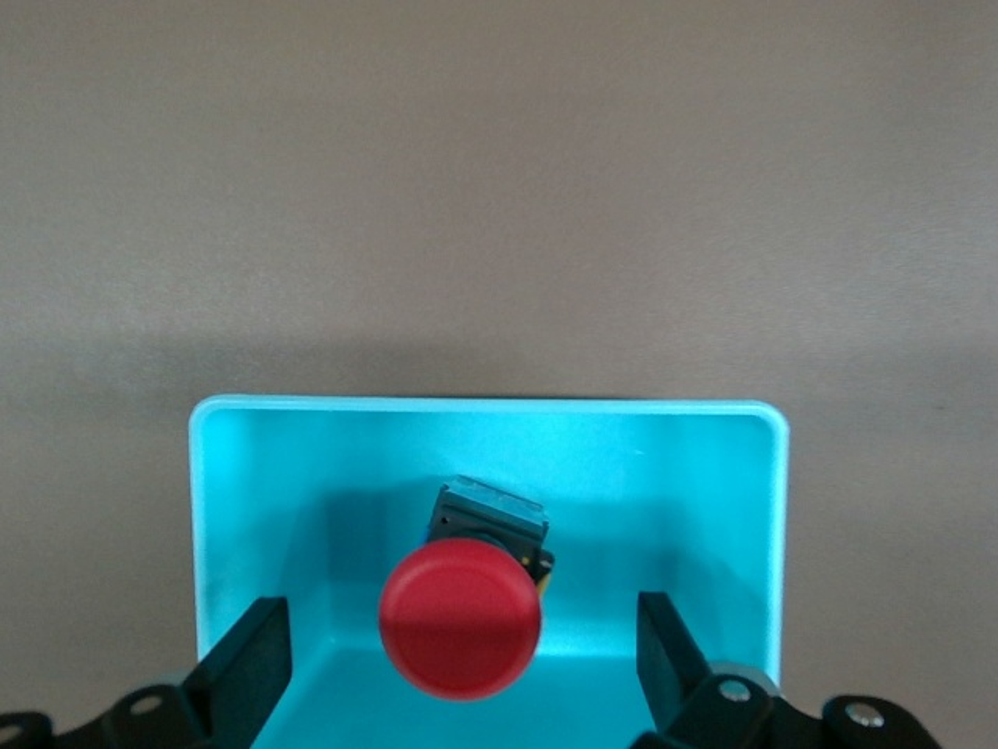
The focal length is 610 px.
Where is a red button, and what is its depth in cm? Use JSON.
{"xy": [459, 617], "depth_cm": 15.5}
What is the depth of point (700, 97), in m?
0.206
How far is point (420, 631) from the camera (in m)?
0.155
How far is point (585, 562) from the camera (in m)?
0.223
